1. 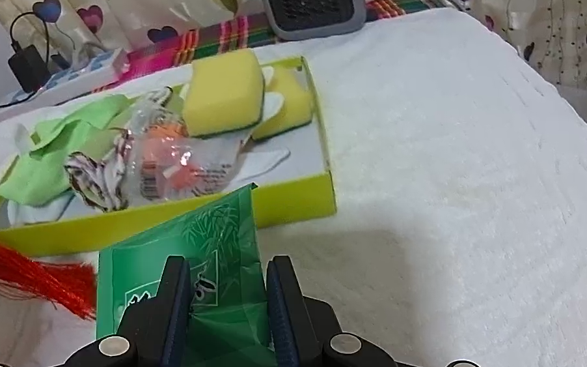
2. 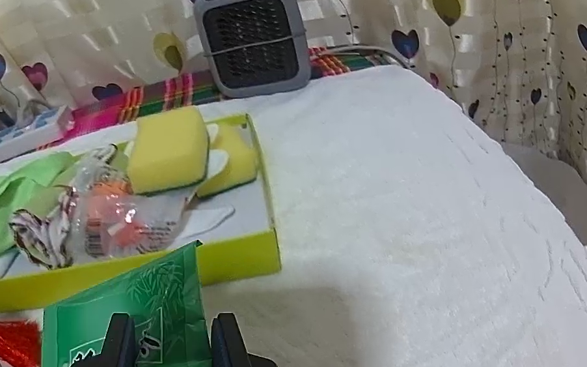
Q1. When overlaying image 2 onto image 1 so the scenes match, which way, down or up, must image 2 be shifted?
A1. up

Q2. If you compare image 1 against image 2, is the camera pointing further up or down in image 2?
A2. up

